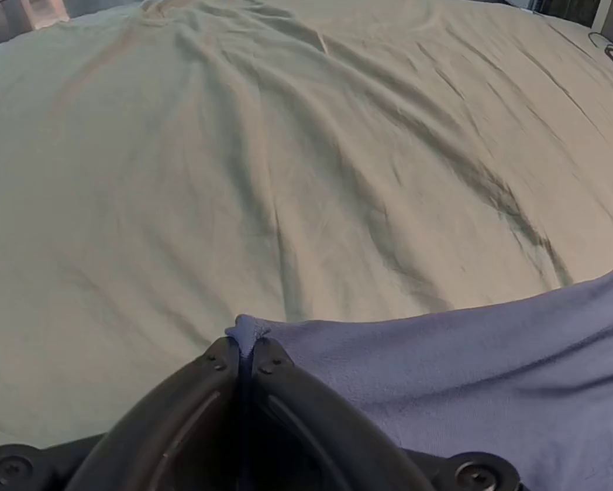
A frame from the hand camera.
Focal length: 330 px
what depth is the spot at pixel x=216, y=48 at
A) 377.3cm
B) 36.9cm
C) 173.8cm
D) 80.1cm
-> B
how far between the spot at pixel x=323, y=391 and the spot at pixel x=69, y=14
A) 77.1cm
B) 699.7cm
C) 335.5cm
D) 160.9cm
-> C
Say whether the spot at pixel x=126, y=133 is located less than 60cm from the camera that shot this.
A) Yes
B) No
-> A
From where this photo was taken, how far away is the spot at pixel x=69, y=14?
A) 353.3cm
B) 186.6cm
-> B
